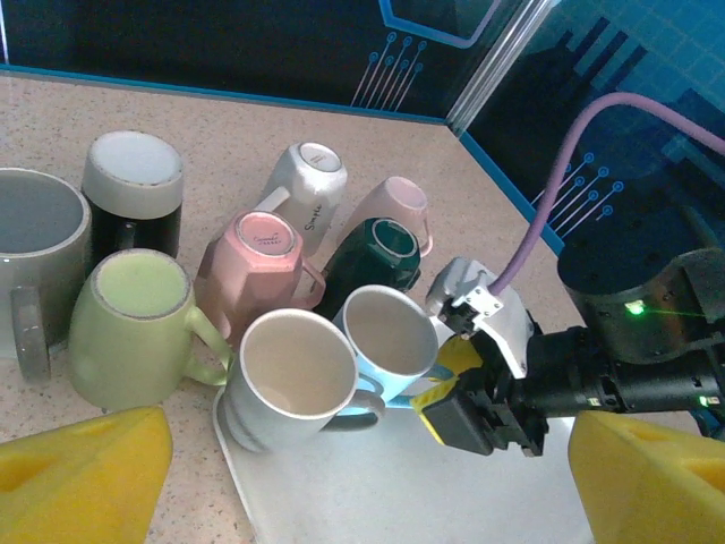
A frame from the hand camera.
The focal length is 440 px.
The white mug at (297, 375), left of the hand or right of it? left
Please state the horizontal and vertical adjustment that aligns the gripper's axis with the tray at (374, 493). I need it in millimeters. right 5, down 253
Report fingertip-to-light-blue mug at (391, 331) range. I need it in millimeters. Leave out the unit. 280
What's the distance from my viewpoint to the tray at (374, 493)? I need it in millimeters. Leave out the unit. 360
